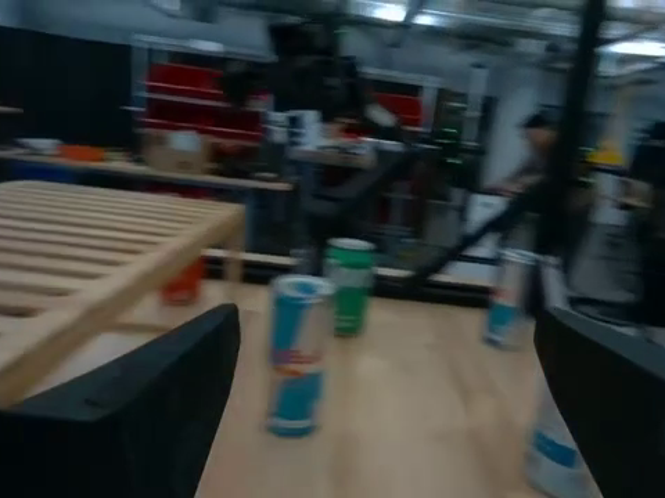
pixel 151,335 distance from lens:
55.8 cm
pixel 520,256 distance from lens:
60.1 cm
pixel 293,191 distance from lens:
299.2 cm
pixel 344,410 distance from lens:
44.5 cm
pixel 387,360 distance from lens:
55.7 cm
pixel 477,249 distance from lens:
76.3 cm
